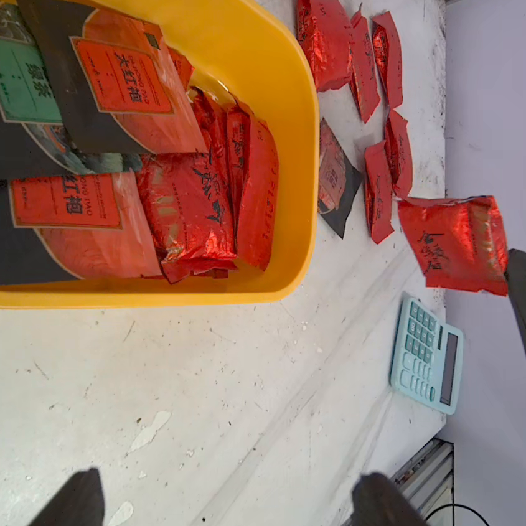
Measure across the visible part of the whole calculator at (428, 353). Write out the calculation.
Actual size ≈ 12.0 cm
Endpoints: (421, 403), (434, 313)
Size in pixels = √((434 − 421)² + (403 − 313)²) = 91 px
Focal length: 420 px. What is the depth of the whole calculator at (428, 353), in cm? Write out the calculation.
Distance = focal length × actual size / size in pixels = 420 × 12.0 / 91 = 55.4 cm
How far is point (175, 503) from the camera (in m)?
0.29
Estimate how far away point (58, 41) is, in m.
0.19
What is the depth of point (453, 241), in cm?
27.9
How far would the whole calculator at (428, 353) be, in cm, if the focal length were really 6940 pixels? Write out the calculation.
Distance = focal length × actual size / size in pixels = 6940 × 12.0 / 91 = 915.2 cm
